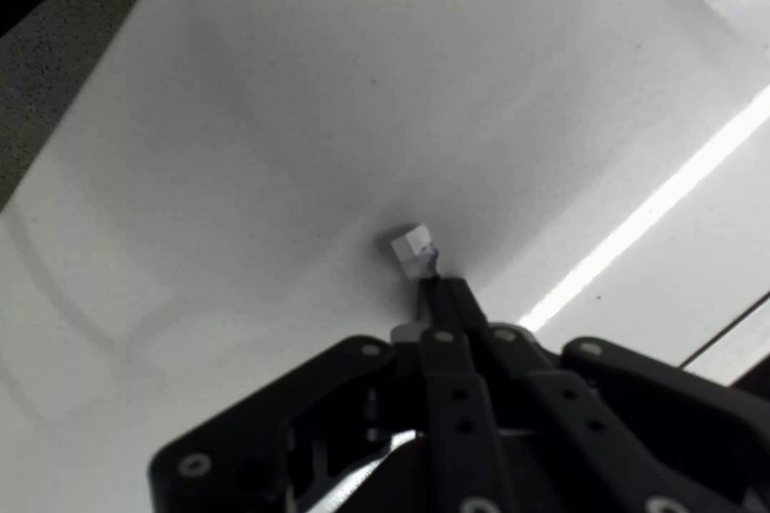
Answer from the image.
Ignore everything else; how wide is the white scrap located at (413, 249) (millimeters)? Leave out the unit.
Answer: 12
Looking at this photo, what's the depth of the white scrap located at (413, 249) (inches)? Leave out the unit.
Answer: 6.4
